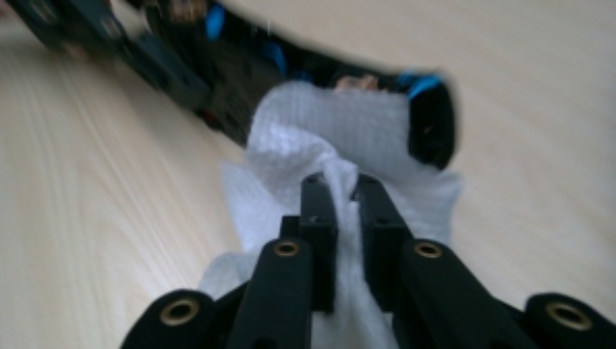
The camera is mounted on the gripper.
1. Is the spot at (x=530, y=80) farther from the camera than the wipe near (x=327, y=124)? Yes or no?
yes
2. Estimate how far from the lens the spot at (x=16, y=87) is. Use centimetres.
21.3
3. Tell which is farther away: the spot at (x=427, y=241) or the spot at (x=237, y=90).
spot at (x=237, y=90)
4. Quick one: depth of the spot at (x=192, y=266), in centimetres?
13.9
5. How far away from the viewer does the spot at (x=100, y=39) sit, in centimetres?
13.3
